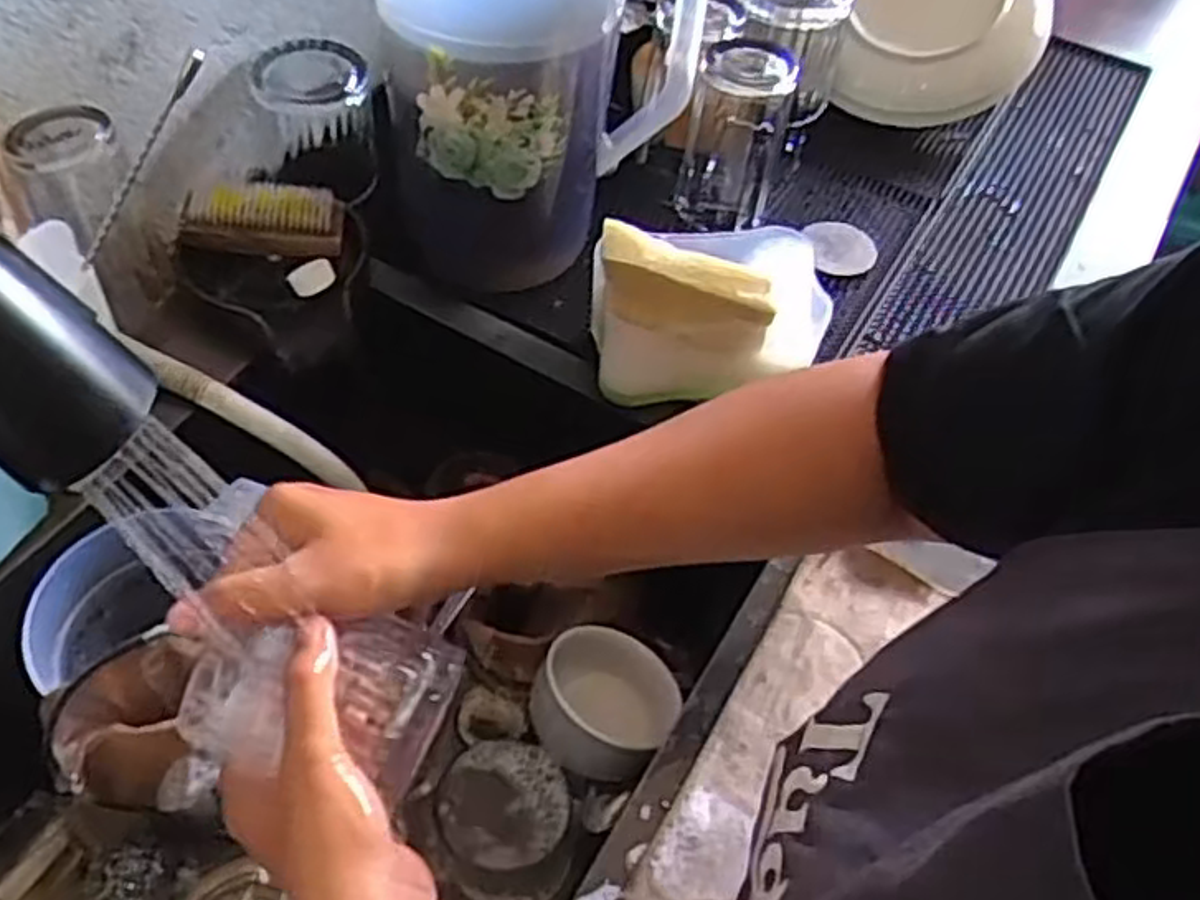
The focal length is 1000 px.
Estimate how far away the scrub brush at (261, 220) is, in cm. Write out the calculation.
Edge pixels: (182, 212), (344, 229)
True span across the line of sight ≈ 11.0 cm
Span in pixels = √((344 - 182)² + (229 - 212)²) = 163 px
Depth = focal length · true span / span in pixels = 1000 · 11.0 / 163 = 67.5 cm
